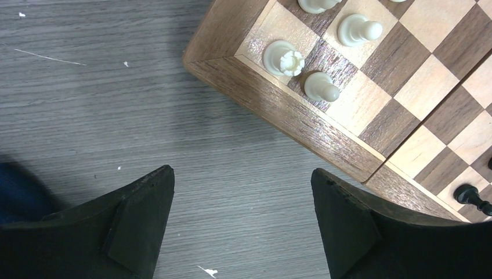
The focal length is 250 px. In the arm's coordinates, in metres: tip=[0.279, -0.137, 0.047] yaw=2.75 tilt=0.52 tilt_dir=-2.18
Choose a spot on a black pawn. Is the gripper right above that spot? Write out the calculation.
Black pawn: pixel (467, 196)
Going straight down, the gripper lands at: (236, 148)
Offset right in the picture ≈ 0.168 m
Offset up in the picture ≈ -0.034 m
Picture right, in the arm's axes = (cos(yaw), sin(yaw)) = (cos(2.75), sin(2.75)) = (-0.924, 0.382)
Picture up, in the arm's axes = (-sin(yaw), cos(yaw)) = (-0.382, -0.924)
Move = offset right * picture right + offset up * picture up = 0.168 * (-0.924, 0.382) + (-0.034) * (-0.382, -0.924) = (-0.142, 0.096) m
Goal = tip + move = (0.279, -0.137) + (-0.142, 0.096) = (0.137, -0.041) m
Length of the move = sqrt((-0.142)^2 + 0.096^2) = 0.171 m
Lined up (within 0.02 m)? 0.171 >= 0.02, so no
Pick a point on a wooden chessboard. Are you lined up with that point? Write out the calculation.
Wooden chessboard: pixel (395, 75)
Going straight down, the gripper lands at: (236, 148)
Offset right in the picture ≈ 0.090 m
Offset up in the picture ≈ 0.054 m
Picture right, in the arm's axes = (cos(yaw), sin(yaw)) = (cos(2.75), sin(2.75)) = (-0.924, 0.382)
Picture up, in the arm's axes = (-sin(yaw), cos(yaw)) = (-0.382, -0.924)
Move = offset right * picture right + offset up * picture up = 0.090 * (-0.924, 0.382) + 0.054 * (-0.382, -0.924) = (-0.104, -0.016) m
Goal = tip + move = (0.279, -0.137) + (-0.104, -0.016) = (0.175, -0.153) m
Length of the move = sqrt((-0.104)^2 + (-0.016)^2) = 0.105 m
Lined up (within 0.02 m)? 0.105 >= 0.02, so no
